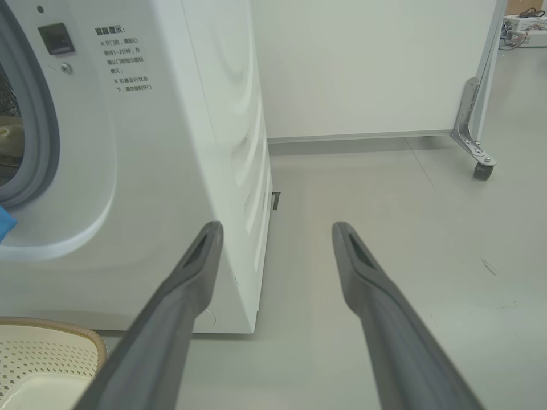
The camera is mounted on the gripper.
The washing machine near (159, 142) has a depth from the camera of 21.0 cm.
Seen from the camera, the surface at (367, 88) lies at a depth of 70.4 cm.
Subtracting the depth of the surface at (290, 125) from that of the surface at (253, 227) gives -34.0 cm.
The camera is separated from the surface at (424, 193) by 64.9 cm.
